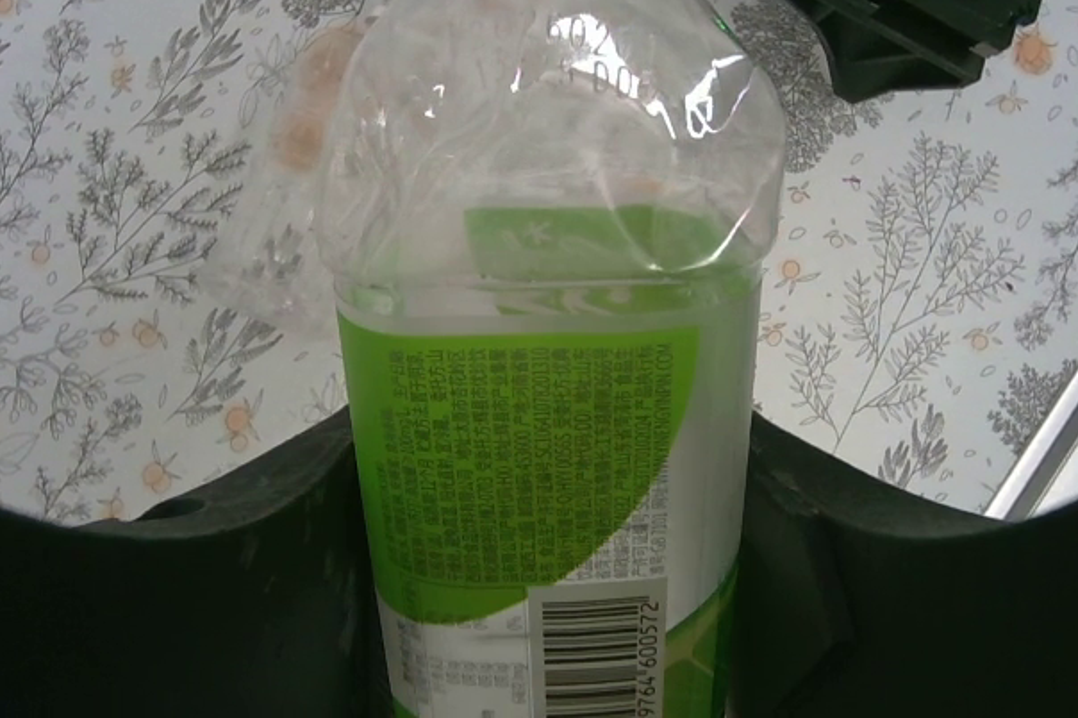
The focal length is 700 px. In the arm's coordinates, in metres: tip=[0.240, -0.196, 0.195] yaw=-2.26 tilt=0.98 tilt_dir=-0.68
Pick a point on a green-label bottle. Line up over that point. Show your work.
Green-label bottle: pixel (548, 399)
Where the gripper would land: (555, 378)
Error right in the image ≈ 0.002 m
Error up in the image ≈ -0.001 m
Image right, in the arm's axes = (cos(yaw), sin(yaw)) = (cos(-2.26), sin(-2.26)) = (-0.636, -0.772)
Image up, in the arm's axes = (-sin(yaw), cos(yaw)) = (0.772, -0.636)
Move = error right × image right + error up × image up = 0.002 × (-0.636, -0.772) + (-0.001) × (0.772, -0.636) = (-0.002, -0.001) m
Target = tip + move = (0.240, -0.196) + (-0.002, -0.001) = (0.238, -0.197) m
Distance to move = √((-0.002)² + (-0.001)²) = 0.002 m
Lined up already (within 0.02 m)? 0.002 < 0.02, so yes
